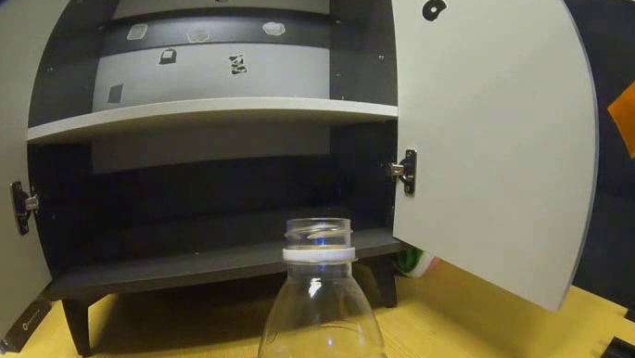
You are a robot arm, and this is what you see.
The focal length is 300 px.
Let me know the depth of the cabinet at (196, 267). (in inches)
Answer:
11.3in.
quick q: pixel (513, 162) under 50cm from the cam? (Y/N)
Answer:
Y.
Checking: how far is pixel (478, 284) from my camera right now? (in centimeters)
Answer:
45.1cm.
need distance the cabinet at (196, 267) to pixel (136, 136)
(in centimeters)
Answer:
33.6cm.
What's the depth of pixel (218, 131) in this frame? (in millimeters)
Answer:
526mm.
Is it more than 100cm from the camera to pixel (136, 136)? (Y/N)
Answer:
N.
